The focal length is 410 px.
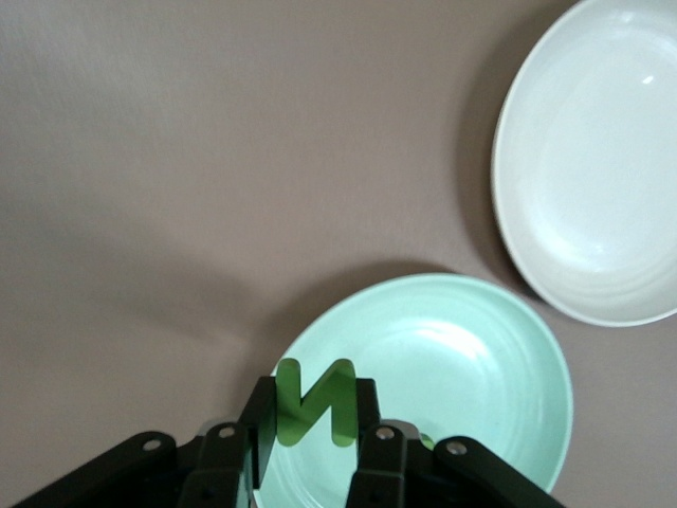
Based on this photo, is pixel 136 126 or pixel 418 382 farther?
pixel 418 382

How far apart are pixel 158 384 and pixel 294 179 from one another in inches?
5.40

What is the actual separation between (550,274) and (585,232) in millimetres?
39

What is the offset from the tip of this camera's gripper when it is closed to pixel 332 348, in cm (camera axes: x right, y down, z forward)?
(0.5, -1.0, 7.1)

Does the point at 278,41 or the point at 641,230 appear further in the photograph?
the point at 641,230

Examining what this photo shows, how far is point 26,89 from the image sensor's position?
195 mm

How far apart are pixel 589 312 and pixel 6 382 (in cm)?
33.4

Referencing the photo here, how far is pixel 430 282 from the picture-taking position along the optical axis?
0.746ft

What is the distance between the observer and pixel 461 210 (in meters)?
0.248

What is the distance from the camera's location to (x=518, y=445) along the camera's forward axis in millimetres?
268

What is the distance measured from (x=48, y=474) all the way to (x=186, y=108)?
0.212 meters

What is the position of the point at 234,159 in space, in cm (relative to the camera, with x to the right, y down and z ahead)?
(-5.7, -5.3, 21.8)

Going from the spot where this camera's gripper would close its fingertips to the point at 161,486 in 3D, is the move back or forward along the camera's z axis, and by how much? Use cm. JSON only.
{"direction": "back", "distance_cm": 6.0}

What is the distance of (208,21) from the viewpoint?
206mm

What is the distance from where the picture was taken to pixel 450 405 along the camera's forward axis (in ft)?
0.855

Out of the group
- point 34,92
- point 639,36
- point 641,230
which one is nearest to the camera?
point 34,92

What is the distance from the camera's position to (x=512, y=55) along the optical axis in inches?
9.43

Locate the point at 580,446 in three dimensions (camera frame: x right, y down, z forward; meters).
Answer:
(0.172, 0.135, 0.292)

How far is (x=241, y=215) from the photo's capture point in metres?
0.223

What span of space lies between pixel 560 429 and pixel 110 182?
298 millimetres

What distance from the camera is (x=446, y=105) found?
0.236 meters

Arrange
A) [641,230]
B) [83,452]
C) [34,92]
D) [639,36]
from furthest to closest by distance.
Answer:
[641,230] > [639,36] > [83,452] > [34,92]

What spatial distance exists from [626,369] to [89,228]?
0.356 m

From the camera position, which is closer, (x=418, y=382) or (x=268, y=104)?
(x=268, y=104)

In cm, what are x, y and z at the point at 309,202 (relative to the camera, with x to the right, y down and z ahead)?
(-1.8, -3.1, 22.9)

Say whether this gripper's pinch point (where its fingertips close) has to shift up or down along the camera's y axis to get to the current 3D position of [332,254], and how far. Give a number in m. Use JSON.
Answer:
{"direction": "up", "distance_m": 0.064}

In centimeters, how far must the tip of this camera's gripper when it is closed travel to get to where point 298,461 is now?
9.5
